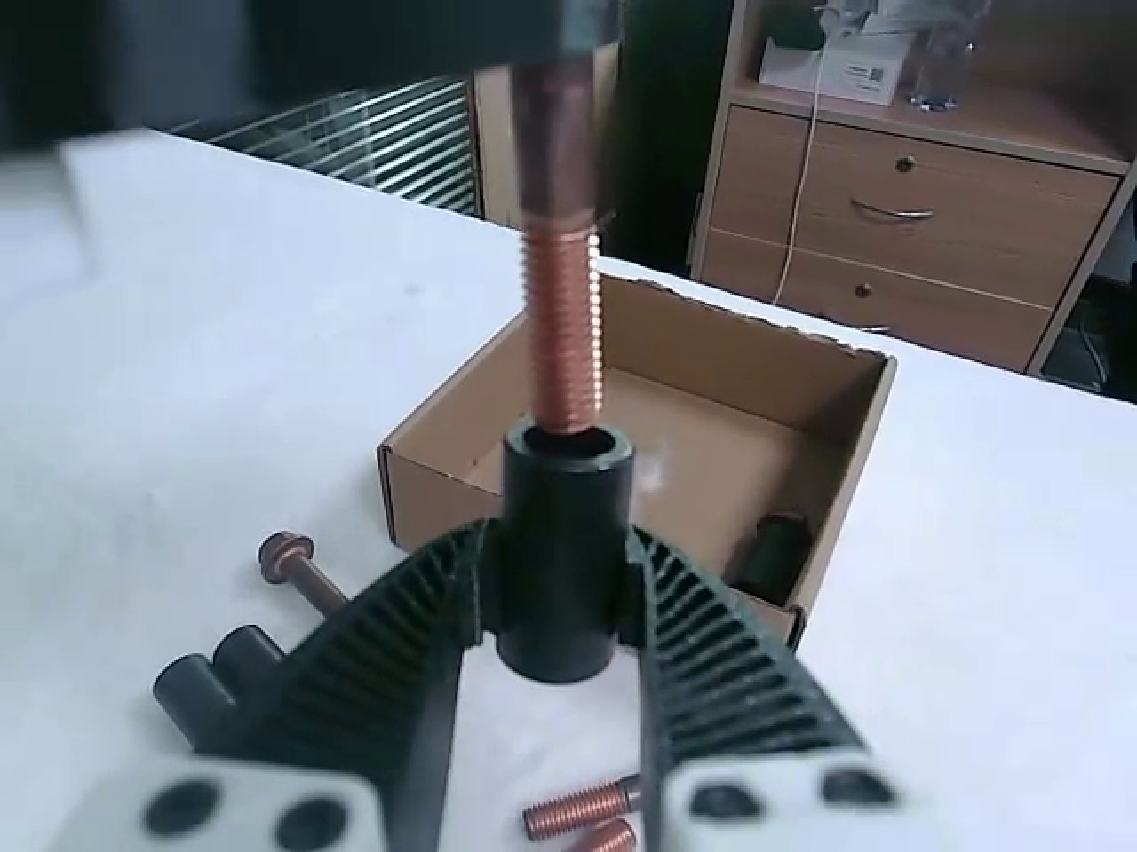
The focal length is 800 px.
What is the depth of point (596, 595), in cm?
12.5
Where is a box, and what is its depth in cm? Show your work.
Pixel: (862, 66)
Edges: (765, 46), (902, 70)
Apparent span = √((902 − 765)² + (70 − 46)²) = 139 px
Physical span ≈ 16.8 cm
Distance from the camera = focal length × physical span ÷ apparent span = 800 × 16.8 ÷ 139 = 96.7 cm
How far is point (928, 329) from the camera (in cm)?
109.5
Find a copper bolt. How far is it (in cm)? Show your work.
Pixel: (286, 551)
Edges: (272, 534), (318, 610)
Apparent span = √((318 − 272)² + (610 − 534)²) = 89 px
Physical span ≈ 3.3 cm
Distance from the camera = focal length × physical span ÷ apparent span = 800 × 3.3 ÷ 89 = 29.7 cm
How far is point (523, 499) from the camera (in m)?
0.118
